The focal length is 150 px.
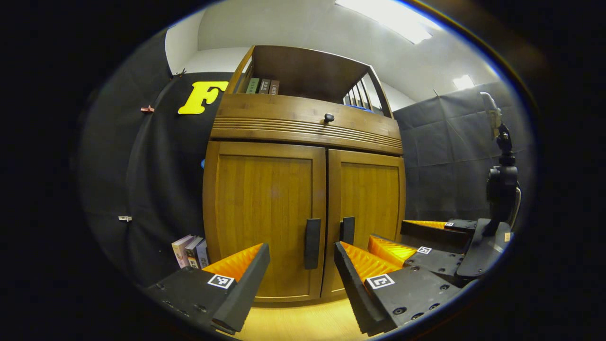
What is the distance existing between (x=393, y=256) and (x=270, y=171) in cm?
29.0

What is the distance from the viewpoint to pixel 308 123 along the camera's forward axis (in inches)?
14.27

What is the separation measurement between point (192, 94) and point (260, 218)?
3.141 feet

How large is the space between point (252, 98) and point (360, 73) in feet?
2.143

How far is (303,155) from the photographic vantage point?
0.349 metres

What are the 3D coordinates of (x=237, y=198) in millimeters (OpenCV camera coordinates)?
(-137, 61, 301)

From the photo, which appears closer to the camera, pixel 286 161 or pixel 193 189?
pixel 286 161

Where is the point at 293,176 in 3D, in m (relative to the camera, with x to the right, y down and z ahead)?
(-0.018, 0.009, 0.338)

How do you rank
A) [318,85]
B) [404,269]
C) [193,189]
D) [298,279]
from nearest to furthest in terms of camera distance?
[404,269] → [298,279] → [193,189] → [318,85]

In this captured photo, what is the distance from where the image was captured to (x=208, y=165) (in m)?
0.285

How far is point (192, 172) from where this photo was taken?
61.7 centimetres

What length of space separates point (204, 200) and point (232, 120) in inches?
8.64

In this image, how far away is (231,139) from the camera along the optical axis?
1.039ft

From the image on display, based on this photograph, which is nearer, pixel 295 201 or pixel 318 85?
pixel 295 201

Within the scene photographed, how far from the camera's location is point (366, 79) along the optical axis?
1.445 metres

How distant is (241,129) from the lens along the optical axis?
12.60 inches

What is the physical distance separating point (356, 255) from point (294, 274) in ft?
0.975

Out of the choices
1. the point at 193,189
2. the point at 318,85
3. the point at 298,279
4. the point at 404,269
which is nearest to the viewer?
the point at 404,269

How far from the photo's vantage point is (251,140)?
329 millimetres

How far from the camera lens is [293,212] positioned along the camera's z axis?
0.327 metres

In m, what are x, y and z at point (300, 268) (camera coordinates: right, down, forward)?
(-0.003, 0.274, 0.311)

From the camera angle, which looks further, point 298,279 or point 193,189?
point 193,189

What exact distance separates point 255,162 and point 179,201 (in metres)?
0.599
